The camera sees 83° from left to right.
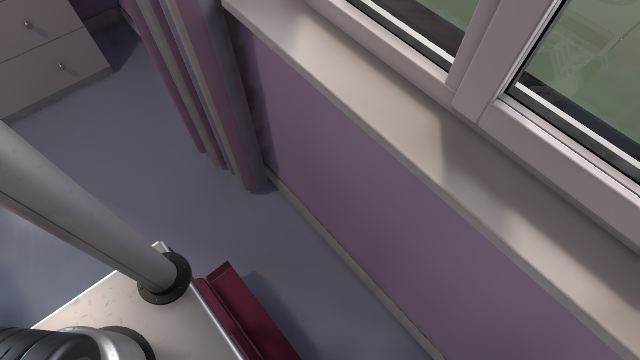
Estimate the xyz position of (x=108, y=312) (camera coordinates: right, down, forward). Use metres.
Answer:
(-0.348, 0.218, 0.596)

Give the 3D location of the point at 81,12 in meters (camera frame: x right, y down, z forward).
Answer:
(-1.460, -1.025, 2.218)

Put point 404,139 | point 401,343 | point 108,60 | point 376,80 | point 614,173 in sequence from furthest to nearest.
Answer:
point 108,60
point 401,343
point 376,80
point 404,139
point 614,173

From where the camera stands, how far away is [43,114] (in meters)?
2.014

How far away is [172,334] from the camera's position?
582 millimetres

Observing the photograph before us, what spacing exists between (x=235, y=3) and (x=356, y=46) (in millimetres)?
324

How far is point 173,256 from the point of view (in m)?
0.636

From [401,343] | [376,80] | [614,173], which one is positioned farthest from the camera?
[401,343]

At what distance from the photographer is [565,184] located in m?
0.581

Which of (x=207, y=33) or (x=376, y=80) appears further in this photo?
(x=207, y=33)

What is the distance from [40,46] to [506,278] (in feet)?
7.333

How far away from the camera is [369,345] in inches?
57.20

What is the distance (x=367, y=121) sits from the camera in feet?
2.324

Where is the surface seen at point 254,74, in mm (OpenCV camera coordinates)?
(-215, -347, 1191)

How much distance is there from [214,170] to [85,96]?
946 mm

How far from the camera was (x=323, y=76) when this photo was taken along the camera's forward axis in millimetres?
766

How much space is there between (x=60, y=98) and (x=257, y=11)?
1.798 metres

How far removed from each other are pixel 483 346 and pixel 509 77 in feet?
2.624

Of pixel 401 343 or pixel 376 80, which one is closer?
pixel 376 80

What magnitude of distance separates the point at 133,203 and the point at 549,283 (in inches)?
68.18

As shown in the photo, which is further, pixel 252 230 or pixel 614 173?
pixel 252 230

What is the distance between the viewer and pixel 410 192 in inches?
33.42

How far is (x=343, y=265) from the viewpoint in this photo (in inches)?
63.45
